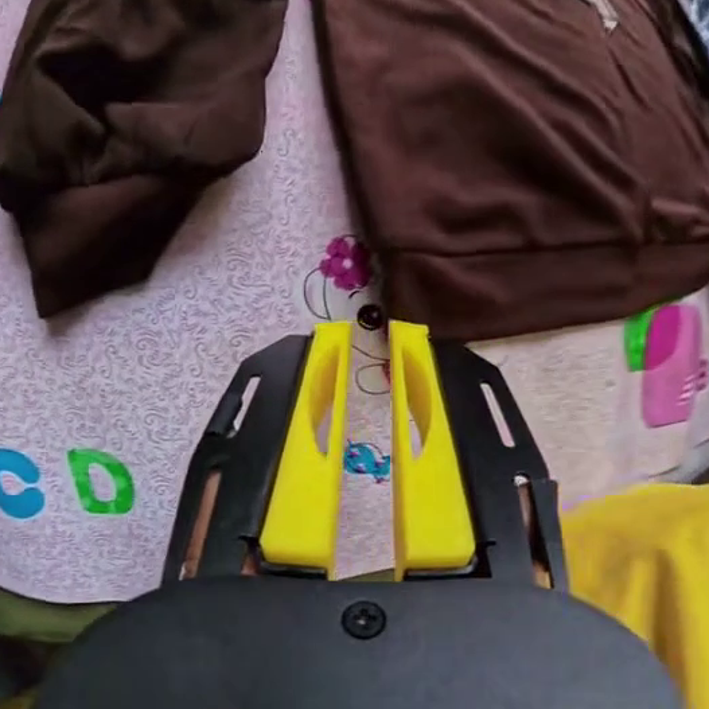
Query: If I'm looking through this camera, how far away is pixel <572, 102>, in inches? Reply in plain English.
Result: Seen from the camera, pixel <572, 102> lies at a depth of 9.5in.
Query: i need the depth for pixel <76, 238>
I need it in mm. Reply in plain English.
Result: Pixel <76, 238> sits 152mm from the camera.
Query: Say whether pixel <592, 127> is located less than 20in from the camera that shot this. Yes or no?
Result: yes
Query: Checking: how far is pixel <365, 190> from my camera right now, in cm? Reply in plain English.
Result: Along the camera's viewing axis, pixel <365, 190> is 20.7cm out.
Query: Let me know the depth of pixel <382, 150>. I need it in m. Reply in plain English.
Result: From where the picture was taken, pixel <382, 150> is about 0.207m away.
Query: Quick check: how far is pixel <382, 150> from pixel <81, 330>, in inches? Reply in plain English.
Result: Pixel <382, 150> and pixel <81, 330> are 8.1in apart.
